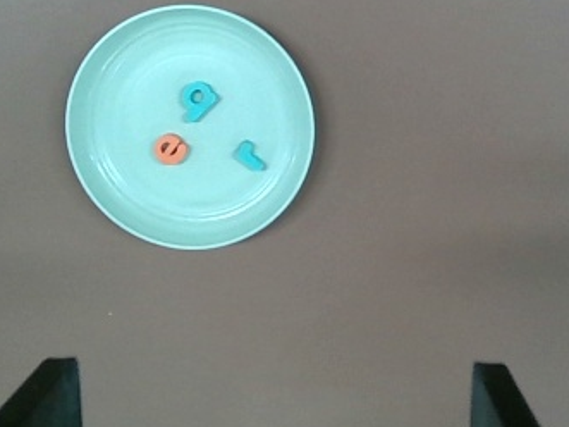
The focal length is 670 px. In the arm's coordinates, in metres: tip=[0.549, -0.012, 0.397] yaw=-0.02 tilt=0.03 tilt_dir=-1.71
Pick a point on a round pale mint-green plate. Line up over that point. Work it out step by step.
Round pale mint-green plate: pixel (205, 202)
Where the gripper would land: (309, 139)
Gap right in the image ~ -0.090 m
Gap up in the image ~ -0.055 m
Image right, in the arm's axes = (cos(yaw), sin(yaw)) = (cos(-0.02), sin(-0.02)) = (1.000, -0.020)
Image up, in the arm's axes = (-sin(yaw), cos(yaw)) = (0.020, 1.000)
Move = gap right * image right + gap up * image up = -0.090 * (1.000, -0.020) + (-0.055) * (0.020, 1.000) = (-0.091, -0.053) m
Goal = tip + move = (0.549, -0.012) + (-0.091, -0.053) = (0.458, -0.065) m
Length of the move = sqrt((-0.091)**2 + (-0.053)**2) = 0.105 m
Lined up before the move (within 0.02 m)? 0.105 >= 0.02, so no
